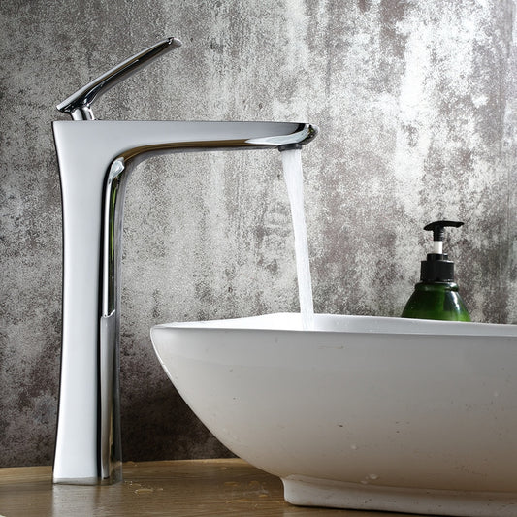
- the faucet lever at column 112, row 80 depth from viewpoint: 37 inches
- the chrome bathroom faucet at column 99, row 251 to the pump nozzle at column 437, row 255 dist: 13 inches
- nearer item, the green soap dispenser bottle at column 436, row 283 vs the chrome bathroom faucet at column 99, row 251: The chrome bathroom faucet
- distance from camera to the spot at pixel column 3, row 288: 39 inches
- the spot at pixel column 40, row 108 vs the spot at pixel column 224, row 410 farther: The spot at pixel column 40, row 108
